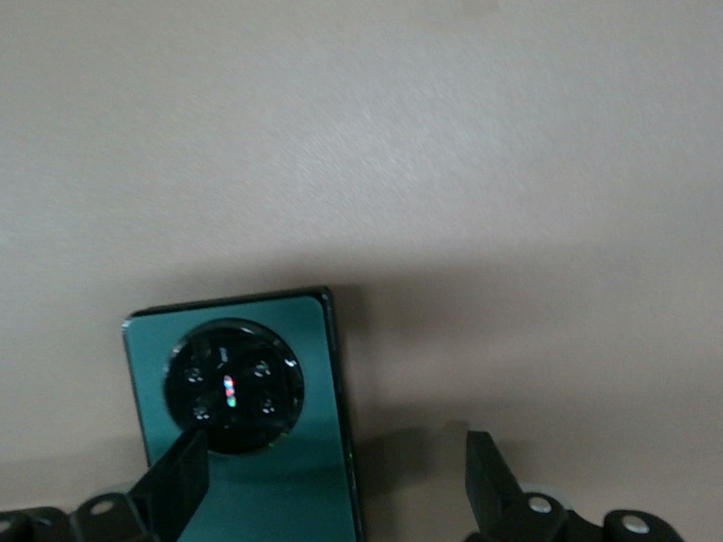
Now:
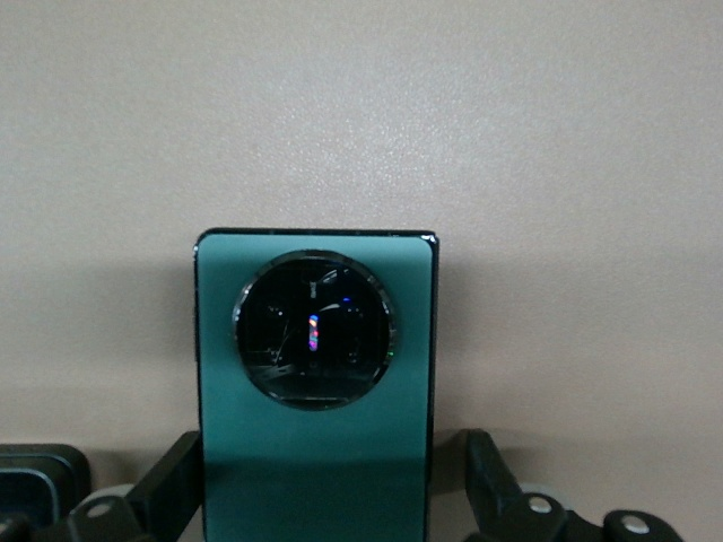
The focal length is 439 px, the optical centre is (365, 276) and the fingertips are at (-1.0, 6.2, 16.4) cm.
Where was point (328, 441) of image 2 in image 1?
[260, 480]
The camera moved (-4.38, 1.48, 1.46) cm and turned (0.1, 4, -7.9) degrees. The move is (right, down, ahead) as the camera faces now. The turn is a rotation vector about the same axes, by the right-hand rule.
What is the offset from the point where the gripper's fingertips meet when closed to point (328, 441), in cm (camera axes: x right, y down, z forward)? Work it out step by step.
In image 1: (260, 480)
Lens distortion: small
Corrected for the turn = (260, 480) rotated by (-0.1, -4, 7.9) degrees = (199, 466)
Shift in x = 199 - 328 = -129 px
Pixels from centre = 199 - 365 = -166 px
Depth = (focal length * move right - pixels from centre * move ahead) / shift = (439 * (-4.38) - (-166) * 1.46) / (-129) = (-1922.82 - (-242.36)) / (-129) = -1680.46 / (-129) = 13.0 cm
Right of the camera = (x - centre x) * depth / focal length = (328 - 365) * 13.0 / 439 = -1.1 cm
Down from the camera = (y - centre y) * depth / focal length = (441 - 276) * 13.0 / 439 = 4.9 cm
From the fingertips = (right, down, depth) - fingertips = (-1.1, 4.9, 13.0) - (-1.0, 6.2, 16.4) = (-0.1, -1.3, -3.4) cm
If I closed now, would that point be between the fingertips? maybe
